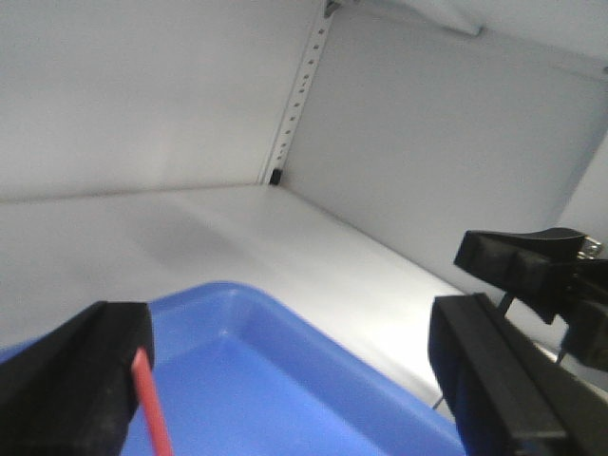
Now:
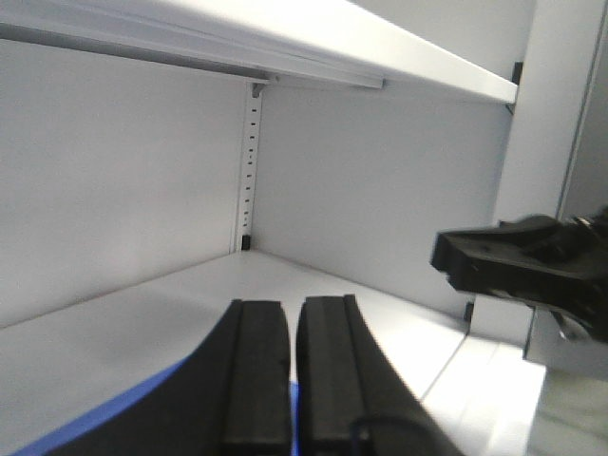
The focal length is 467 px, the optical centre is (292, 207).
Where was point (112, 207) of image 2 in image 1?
[148, 99]
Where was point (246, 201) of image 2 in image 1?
[287, 133]
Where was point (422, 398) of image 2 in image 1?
hidden
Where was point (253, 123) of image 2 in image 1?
[315, 47]
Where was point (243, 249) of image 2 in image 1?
[271, 183]
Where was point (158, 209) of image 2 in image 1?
[195, 115]
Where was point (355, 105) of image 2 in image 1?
[438, 51]
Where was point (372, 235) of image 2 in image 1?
[417, 199]
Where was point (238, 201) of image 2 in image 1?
[279, 130]
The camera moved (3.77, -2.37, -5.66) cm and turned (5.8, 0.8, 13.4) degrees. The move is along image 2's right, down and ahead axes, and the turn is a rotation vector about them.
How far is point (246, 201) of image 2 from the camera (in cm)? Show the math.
Match in image 1: (287, 133)
Lens distortion: small
With the camera's turn undone = (287, 133) rotated by (-5.8, -0.8, -13.4) degrees = (269, 184)
Shift in x = 269 - 246 = 23 px
Pixels from centre = 269 - 292 = -23 px
Depth = (focal length × move right - pixels from centre × move ahead) / shift = (467 × 3.77 - (-23) × (-5.66)) / 23 = (1760.59 - 130.18) / 23 = 1630.41 / 23 = 70.9 cm
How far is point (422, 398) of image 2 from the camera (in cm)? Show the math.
Match in image 1: hidden, so can't triangulate
Depth ≈ 41.5 cm
